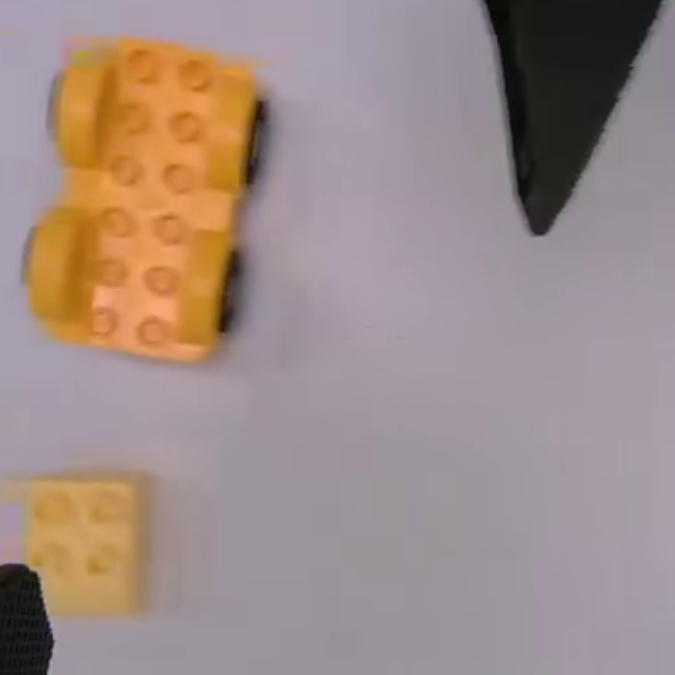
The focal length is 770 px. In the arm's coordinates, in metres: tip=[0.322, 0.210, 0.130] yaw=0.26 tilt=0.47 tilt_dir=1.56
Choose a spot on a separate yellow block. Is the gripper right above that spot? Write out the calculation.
Separate yellow block: pixel (84, 531)
Spot straight below the gripper: (348, 428)
Offset right in the picture ≈ -0.081 m
Offset up in the picture ≈ -0.026 m
Picture right, in the arm's axes = (cos(yaw), sin(yaw)) = (cos(0.26), sin(0.26)) = (0.966, 0.257)
Picture up, in the arm's axes = (-sin(yaw), cos(yaw)) = (-0.257, 0.966)
Move = offset right × picture right + offset up × picture up = -0.081 × (0.966, 0.257) + (-0.026) × (-0.257, 0.966) = (-0.072, -0.046) m
New position = tip + move = (0.322, 0.210) + (-0.072, -0.046) = (0.250, 0.164) m
Distance to move = √((-0.072)² + (-0.046)²) = 0.085 m
Lined up (within 0.02 m)? 0.085 ≥ 0.02, so no
